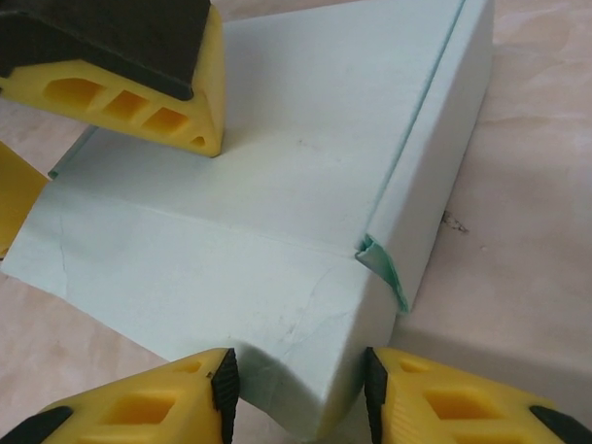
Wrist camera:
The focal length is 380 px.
Give the depth of the spot at pixel x=216, y=307 relative to the camera.
Options: 6.3 cm | 9.8 cm
9.8 cm
What is the depth value of the spot at pixel x=409, y=126?
Options: 4.7 cm | 6.8 cm | 9.9 cm
9.9 cm
Am I right that the spot at pixel x=31, y=201 is closer to the camera than the spot at pixel x=337, y=157, or not?
Options: No | Yes
No
What's the depth to the spot at pixel x=218, y=195?
Options: 18.8 cm | 31.1 cm | 11.4 cm
11.4 cm
What's the distance to the spot at pixel x=207, y=7 from the camera position?
Options: 17.1 cm | 28.0 cm | 10.4 cm
10.4 cm
What is the distance between the camera and the spot at pixel x=361, y=320?
Options: 1.2 cm | 8.5 cm | 4.4 cm | 2.3 cm
8.5 cm
I'd like to know the distance between the spot at pixel x=361, y=320 and the spot at pixel x=216, y=307.
Options: 2.6 cm | 5.3 cm | 3.7 cm | 1.8 cm
3.7 cm
In the actual world, the spot at pixel x=207, y=7 is how far from the spot at pixel x=31, y=201?
Options: 12.2 cm | 4.1 cm | 7.1 cm
12.2 cm
